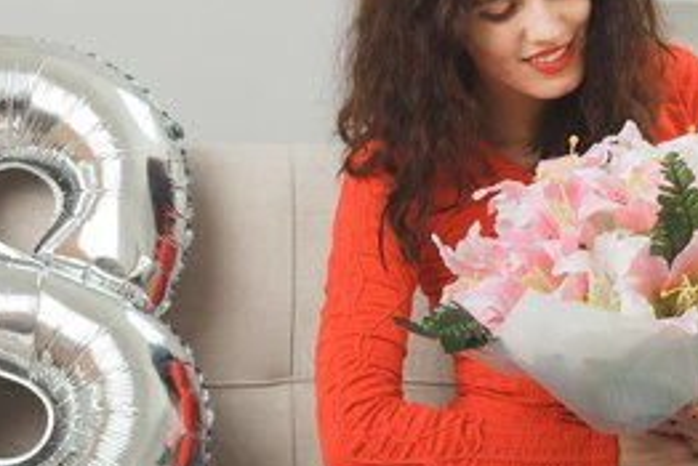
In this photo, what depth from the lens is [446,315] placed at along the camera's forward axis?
2.06m

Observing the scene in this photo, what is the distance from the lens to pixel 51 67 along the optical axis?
267 centimetres

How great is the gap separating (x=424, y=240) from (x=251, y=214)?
0.29 m

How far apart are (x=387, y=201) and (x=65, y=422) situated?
0.43 metres

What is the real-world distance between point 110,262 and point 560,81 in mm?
549

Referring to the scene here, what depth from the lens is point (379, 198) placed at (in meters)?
2.48

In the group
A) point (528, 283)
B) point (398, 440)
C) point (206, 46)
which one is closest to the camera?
point (528, 283)

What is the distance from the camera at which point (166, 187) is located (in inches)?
103

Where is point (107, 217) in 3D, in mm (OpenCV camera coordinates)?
(-267, -18, 2613)

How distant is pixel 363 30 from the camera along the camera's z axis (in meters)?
2.58

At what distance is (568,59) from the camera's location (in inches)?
95.6

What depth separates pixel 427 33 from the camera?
2491 mm

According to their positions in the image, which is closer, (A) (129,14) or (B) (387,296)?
(B) (387,296)

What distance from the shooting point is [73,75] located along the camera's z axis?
2662mm

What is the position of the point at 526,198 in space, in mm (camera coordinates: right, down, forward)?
(151, -29, 1988)

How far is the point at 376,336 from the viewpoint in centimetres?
240

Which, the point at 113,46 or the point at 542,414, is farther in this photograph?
the point at 113,46

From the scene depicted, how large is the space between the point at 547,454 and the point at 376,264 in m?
0.27

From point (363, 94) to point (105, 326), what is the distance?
376mm

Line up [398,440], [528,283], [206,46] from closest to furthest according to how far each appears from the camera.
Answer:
[528,283] < [398,440] < [206,46]

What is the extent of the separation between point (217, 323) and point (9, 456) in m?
0.28

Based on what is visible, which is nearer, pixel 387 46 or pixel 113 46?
pixel 387 46

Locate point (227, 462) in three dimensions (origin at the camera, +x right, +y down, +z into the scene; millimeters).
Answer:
(-137, 259, 2651)
